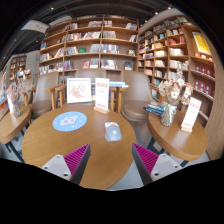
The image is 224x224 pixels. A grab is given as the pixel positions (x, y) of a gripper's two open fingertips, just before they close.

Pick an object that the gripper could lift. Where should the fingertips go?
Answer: [[103, 132], [120, 131]]

